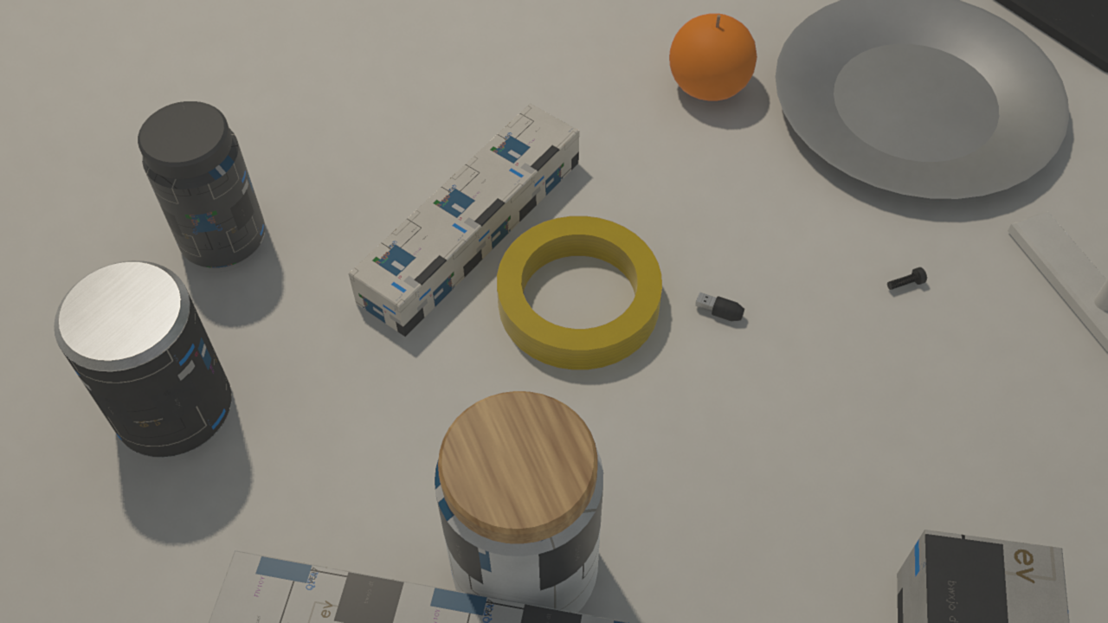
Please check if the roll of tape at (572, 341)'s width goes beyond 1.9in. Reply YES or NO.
YES.
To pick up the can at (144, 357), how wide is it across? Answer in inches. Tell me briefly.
Around 2.9in across.
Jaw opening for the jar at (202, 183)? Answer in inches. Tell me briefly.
2.3in
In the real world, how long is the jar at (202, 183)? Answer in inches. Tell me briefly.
Estimated 4.5in.
